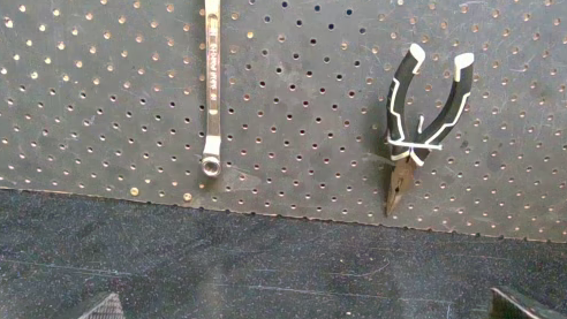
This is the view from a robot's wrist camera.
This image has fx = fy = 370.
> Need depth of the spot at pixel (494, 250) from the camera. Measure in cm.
35.9
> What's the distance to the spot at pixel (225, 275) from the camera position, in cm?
30.1
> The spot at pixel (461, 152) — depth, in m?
0.343
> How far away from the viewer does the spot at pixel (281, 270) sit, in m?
0.312
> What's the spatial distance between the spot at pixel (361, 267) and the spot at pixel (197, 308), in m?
0.142
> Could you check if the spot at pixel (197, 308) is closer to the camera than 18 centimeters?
no
